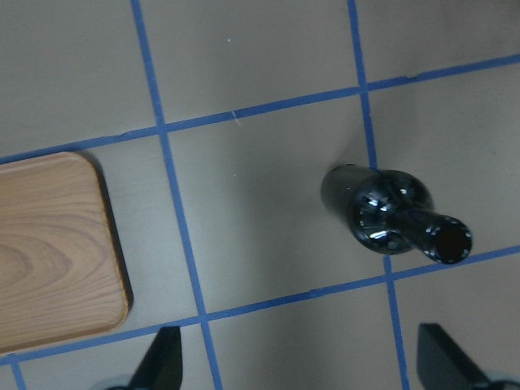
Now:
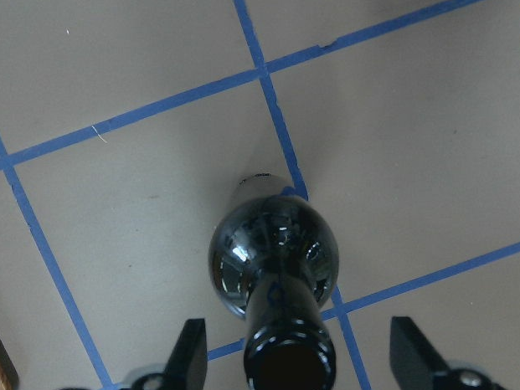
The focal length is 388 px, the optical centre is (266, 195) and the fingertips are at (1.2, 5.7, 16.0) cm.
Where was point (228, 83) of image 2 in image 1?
[336, 94]
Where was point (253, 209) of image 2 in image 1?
[378, 179]
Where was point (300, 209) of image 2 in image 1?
[411, 178]
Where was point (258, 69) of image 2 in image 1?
[360, 86]
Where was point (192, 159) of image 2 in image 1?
[301, 146]
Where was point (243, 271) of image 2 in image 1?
[380, 213]
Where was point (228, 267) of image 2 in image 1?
[366, 213]
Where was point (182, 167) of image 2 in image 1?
[292, 151]
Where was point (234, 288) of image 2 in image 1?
[367, 224]
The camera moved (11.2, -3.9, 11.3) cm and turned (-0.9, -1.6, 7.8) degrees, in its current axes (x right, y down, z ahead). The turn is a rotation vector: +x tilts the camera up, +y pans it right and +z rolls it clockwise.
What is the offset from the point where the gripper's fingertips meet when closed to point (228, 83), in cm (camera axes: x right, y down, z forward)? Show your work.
In image 1: (336, 94)
Lens distortion: small
With the camera's turn undone = (336, 94) rotated by (0.9, 1.6, -7.8) degrees = (333, 78)
Disparity in x = 333 - 228 = 105 px
Pixels from centre = 333 - 266 = 67 px
Depth = (focal length * move right - pixels from centre * move ahead) / disparity = (388 * 11.2 - 67 * 11.3) / 105 = (4345.6 - 757.1) / 105 = 3588.5 / 105 = 34.2 cm
Right of the camera = (x - centre x) * depth / focal length = (228 - 266) * 34.2 / 388 = -3.3 cm
Down from the camera = (y - centre y) * depth / focal length = (83 - 195) * 34.2 / 388 = -9.9 cm
From the fingertips = (right, down, depth) - fingertips = (-3.3, -9.9, 34.2) - (1.2, 5.7, 16.0) = (-4.5, -15.6, 18.2) cm
Between the fingers? no
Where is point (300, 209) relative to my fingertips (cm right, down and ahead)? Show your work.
In image 1: (411, 178)
Lens distortion: small
With the camera's turn undone = (411, 178) rotated by (0.9, 1.6, -7.8) degrees = (420, 151)
Disparity in x = 420 - 300 = 120 px
Pixels from centre = 420 - 266 = 154 px
Depth = (focal length * move right - pixels from centre * move ahead) / disparity = (388 * 11.2 - 154 * 11.3) / 120 = (4345.6 - 1740.2) / 120 = 2605.4 / 120 = 21.7 cm
Right of the camera = (x - centre x) * depth / focal length = (300 - 266) * 21.7 / 388 = 1.9 cm
Down from the camera = (y - centre y) * depth / focal length = (209 - 195) * 21.7 / 388 = 0.8 cm
From the fingertips = (right, down, depth) - fingertips = (1.9, 0.8, 21.7) - (1.2, 5.7, 16.0) = (0.7, -4.9, 5.7) cm
Between the fingers? no
